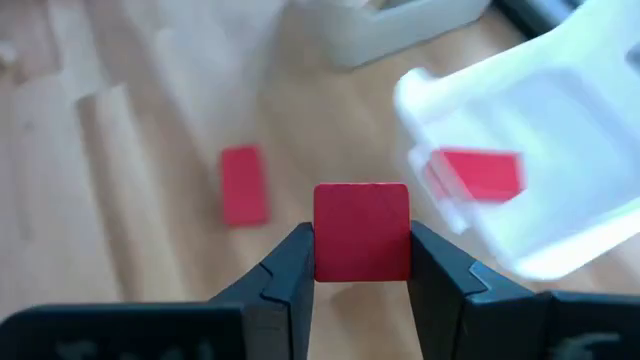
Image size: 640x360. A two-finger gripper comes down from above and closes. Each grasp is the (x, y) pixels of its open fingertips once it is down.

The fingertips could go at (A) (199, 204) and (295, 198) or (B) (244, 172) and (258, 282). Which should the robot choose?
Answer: A

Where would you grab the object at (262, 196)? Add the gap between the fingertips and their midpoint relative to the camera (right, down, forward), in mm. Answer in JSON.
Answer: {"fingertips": [[212, 192], [279, 181]], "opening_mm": 54, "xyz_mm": [-64, 5, 258]}

